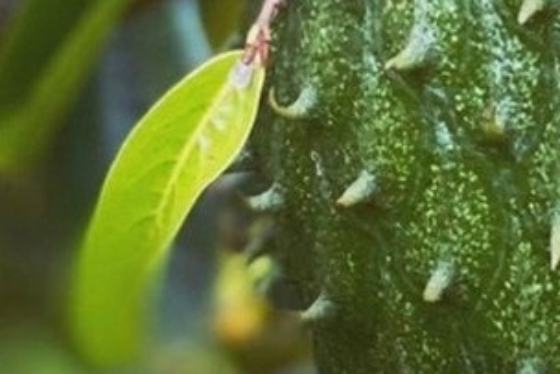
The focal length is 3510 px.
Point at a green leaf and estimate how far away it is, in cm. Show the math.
Location: (155, 201)
Opposite edges: (81, 352), (233, 50)
Span in pixels = √((233 − 81)² + (352 − 50)²) = 338 px
Actual span ≈ 4.9 cm
Distance = focal length × actual span ÷ span in pixels = 3510 × 4.9 ÷ 338 = 50.9 cm
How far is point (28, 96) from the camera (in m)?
0.663
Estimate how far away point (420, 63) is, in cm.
50.2
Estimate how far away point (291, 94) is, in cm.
51.6
